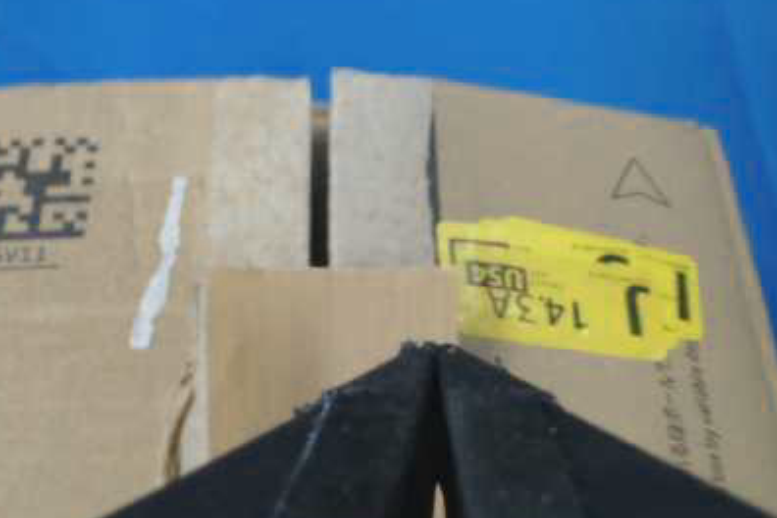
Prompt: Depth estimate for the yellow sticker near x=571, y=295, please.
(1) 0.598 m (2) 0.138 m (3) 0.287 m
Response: (3)

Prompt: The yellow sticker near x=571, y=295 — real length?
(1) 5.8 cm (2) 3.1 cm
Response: (1)

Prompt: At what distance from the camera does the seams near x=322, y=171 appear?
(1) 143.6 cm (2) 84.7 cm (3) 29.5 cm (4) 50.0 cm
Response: (3)

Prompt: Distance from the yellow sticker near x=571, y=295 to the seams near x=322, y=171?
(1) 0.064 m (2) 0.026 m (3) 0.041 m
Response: (1)

